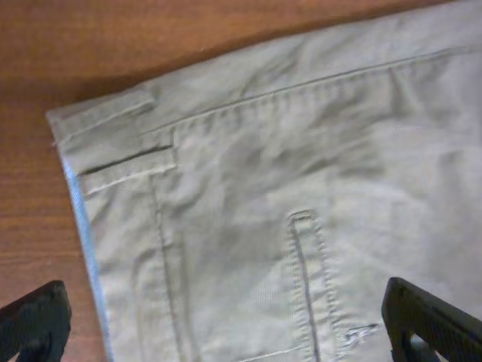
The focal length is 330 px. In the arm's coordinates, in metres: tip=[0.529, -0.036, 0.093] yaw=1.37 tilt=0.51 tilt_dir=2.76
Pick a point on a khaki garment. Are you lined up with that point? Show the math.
Khaki garment: pixel (322, 165)
Spot straight below the gripper: (211, 244)
Gap right in the image ≈ 0.068 m
Gap up in the image ≈ 0.050 m
Image right, in the arm's axes = (cos(yaw), sin(yaw)) = (cos(1.37), sin(1.37)) = (0.199, 0.980)
Image up, in the arm's axes = (-sin(yaw), cos(yaw)) = (-0.980, 0.199)
Move = gap right × image right + gap up × image up = 0.068 × (0.199, 0.980) + 0.050 × (-0.980, 0.199) = (-0.035, 0.077) m
Goal = tip + move = (0.529, -0.036) + (-0.035, 0.077) = (0.494, 0.041) m
Distance to move = √((-0.035)² + 0.077²) = 0.085 m
Lined up (within 0.02 m)? 0.085 ≥ 0.02, so no
